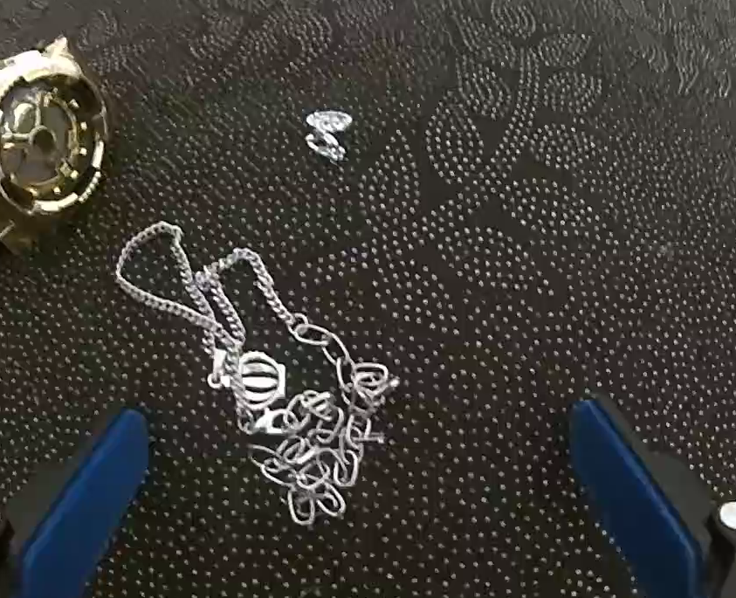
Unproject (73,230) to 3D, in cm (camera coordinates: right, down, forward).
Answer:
(-8.4, -1.8, 13.5)

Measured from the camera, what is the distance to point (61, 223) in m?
0.13

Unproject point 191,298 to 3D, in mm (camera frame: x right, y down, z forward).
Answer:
(-44, 0, 127)

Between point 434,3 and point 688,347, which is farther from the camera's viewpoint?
point 434,3

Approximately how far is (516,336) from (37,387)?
120 mm

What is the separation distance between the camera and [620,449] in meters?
0.09

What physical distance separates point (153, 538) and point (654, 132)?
7.28 inches

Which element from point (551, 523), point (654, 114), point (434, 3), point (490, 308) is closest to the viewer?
point (551, 523)

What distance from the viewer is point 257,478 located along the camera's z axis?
11.0cm

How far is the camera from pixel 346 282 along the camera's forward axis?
0.13 meters

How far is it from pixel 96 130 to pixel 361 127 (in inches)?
3.02

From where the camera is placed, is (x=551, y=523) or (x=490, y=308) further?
(x=490, y=308)

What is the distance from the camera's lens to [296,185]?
0.14 m

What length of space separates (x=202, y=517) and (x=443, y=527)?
52 mm

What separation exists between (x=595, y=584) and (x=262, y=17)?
0.665 feet

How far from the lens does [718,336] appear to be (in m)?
0.12

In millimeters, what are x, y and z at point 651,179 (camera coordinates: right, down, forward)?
(87, -35, 144)

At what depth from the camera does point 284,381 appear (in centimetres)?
11.6

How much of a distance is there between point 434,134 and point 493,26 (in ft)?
0.20

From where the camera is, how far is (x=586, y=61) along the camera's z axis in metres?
0.17

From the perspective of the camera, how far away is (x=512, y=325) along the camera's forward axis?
0.12m

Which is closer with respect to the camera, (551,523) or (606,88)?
(551,523)

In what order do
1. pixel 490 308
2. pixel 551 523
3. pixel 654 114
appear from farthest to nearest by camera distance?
1. pixel 654 114
2. pixel 490 308
3. pixel 551 523
